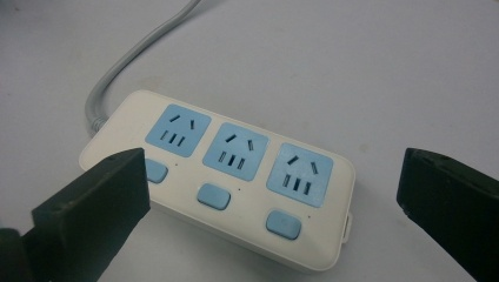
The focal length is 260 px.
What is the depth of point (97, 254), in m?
0.065
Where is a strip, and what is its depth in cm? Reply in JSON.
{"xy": [220, 186], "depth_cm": 15.0}
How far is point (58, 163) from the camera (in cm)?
18.8
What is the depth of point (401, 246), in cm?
16.0
